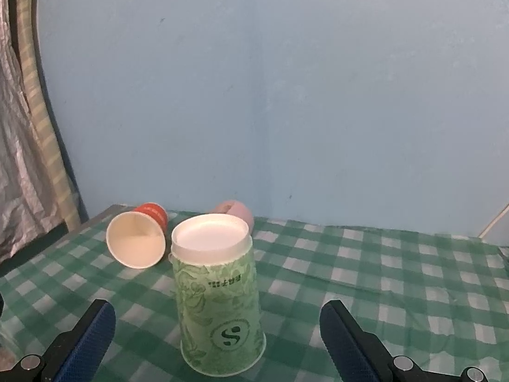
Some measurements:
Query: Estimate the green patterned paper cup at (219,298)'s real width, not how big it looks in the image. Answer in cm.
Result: Just about 6.5 cm.
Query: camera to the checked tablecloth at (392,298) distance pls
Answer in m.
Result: Maybe 0.300 m.
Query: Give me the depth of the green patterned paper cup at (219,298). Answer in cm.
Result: 20.5 cm or so.
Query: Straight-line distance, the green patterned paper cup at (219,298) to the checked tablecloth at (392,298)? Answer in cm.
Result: I get 23.8 cm.
